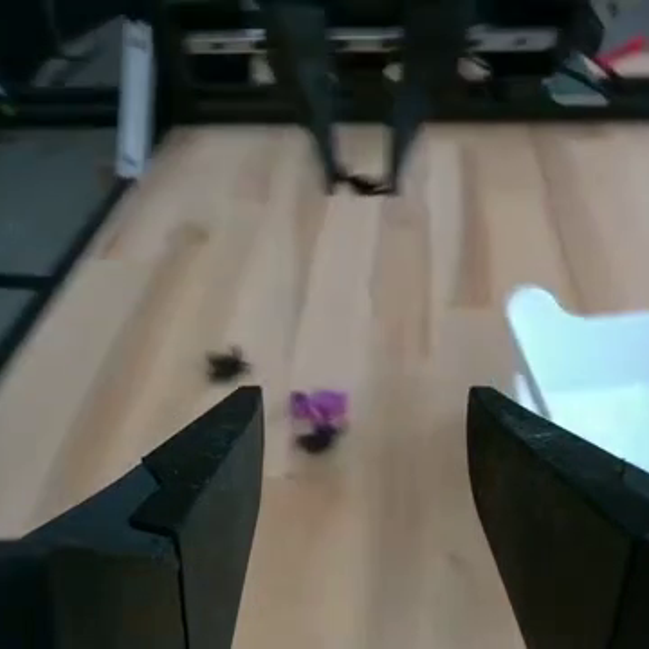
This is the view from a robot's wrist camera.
To put the white tray at x=610, y=361 dead centre, is aiming the camera a bit more to the left the correct fix?
=> No.
Which edge of the black spider at x=229, y=366, right or left as the camera sees it, should a person grab to hold it at the end farthest from the gripper?
=> Left.
If a tag for the gripper must sit beside it facing the black spider at x=229, y=366, should it go on the gripper's right or left side?
=> Left.
